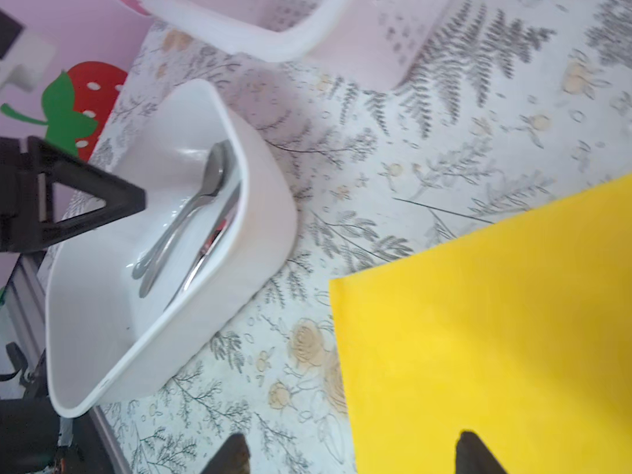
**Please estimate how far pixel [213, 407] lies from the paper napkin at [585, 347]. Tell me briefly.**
Estimated: 25.4 cm.

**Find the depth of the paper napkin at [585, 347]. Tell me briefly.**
I'd estimate 16.4 cm.

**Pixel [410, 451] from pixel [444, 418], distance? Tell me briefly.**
I get 2.6 cm.

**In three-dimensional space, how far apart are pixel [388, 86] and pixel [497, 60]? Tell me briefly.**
~6.9 cm

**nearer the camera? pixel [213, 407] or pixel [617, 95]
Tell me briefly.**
Pixel [617, 95] is in front.

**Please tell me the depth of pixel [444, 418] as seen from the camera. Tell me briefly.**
Maybe 19.6 cm.

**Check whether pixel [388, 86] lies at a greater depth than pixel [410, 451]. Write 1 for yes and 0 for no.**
1

